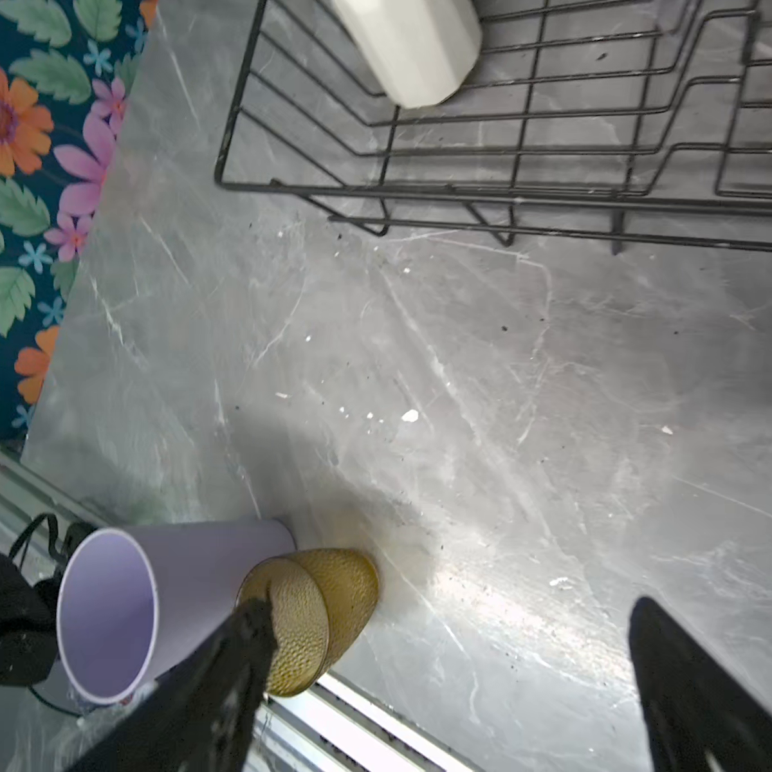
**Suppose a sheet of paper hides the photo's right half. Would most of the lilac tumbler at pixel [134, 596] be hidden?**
no

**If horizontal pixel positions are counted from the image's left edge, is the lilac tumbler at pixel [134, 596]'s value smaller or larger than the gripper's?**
smaller

